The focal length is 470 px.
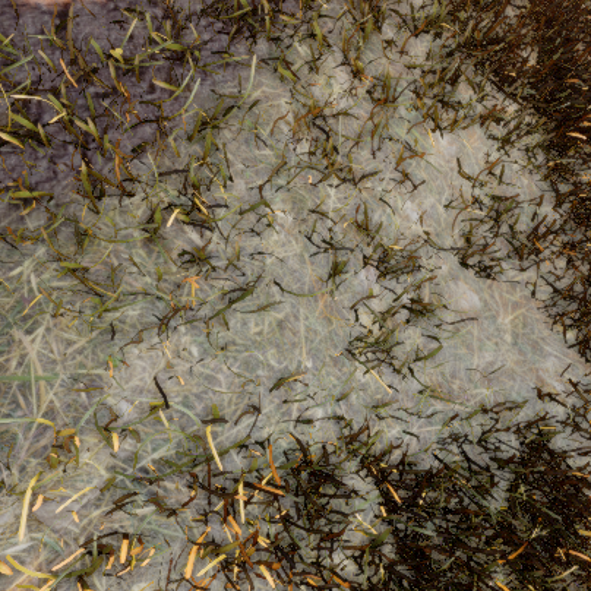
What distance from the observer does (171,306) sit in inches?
116

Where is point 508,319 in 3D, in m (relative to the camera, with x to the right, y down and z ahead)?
(2.26, 0.25, 4.72)

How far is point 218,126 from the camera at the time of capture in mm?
3417

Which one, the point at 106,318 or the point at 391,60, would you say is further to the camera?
the point at 391,60

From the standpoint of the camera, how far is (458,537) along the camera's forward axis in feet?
12.3

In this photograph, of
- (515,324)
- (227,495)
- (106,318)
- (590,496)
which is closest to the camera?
(227,495)

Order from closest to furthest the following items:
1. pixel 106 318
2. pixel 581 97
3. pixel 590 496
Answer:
pixel 106 318
pixel 590 496
pixel 581 97

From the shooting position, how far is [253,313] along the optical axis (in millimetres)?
3368

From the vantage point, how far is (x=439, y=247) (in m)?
4.23

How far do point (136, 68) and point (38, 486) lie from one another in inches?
105

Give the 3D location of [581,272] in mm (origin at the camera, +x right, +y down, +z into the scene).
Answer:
(3314, -262, 5092)

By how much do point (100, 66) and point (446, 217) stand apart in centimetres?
321

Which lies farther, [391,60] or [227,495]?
[391,60]

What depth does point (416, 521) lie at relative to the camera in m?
3.36

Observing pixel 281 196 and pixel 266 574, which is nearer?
pixel 266 574

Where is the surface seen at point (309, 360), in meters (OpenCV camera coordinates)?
(0.12, 0.49, 3.51)

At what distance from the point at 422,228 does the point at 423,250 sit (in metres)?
0.21

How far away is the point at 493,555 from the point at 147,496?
2.83m

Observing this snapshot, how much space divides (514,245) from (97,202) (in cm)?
412

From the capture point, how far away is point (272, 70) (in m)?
3.94

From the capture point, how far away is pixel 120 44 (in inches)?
141

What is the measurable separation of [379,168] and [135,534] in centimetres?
332

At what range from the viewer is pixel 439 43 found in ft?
15.7
